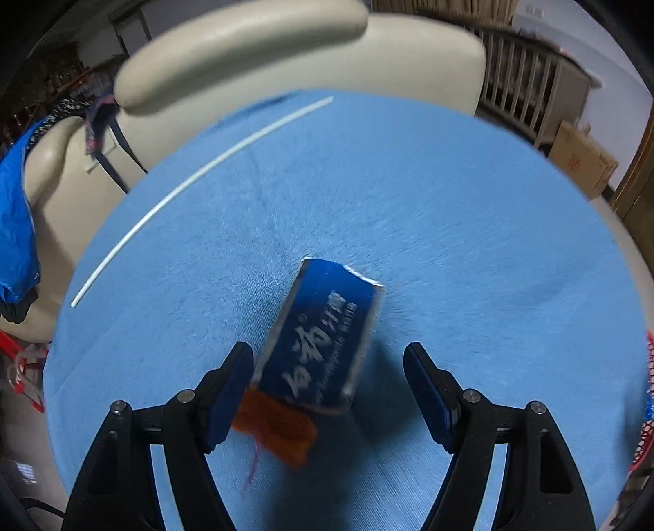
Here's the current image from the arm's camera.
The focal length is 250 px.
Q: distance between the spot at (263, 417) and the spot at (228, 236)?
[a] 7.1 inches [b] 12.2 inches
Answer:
a
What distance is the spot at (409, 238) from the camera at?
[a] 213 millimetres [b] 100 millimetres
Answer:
a
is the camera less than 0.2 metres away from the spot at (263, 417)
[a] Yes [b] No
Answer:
a
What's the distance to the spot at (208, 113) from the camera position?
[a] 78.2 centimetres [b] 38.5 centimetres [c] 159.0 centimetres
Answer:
b
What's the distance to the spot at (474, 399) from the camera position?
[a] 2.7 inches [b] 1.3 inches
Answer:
a
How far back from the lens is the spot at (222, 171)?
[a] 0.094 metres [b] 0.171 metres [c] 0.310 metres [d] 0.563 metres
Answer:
c
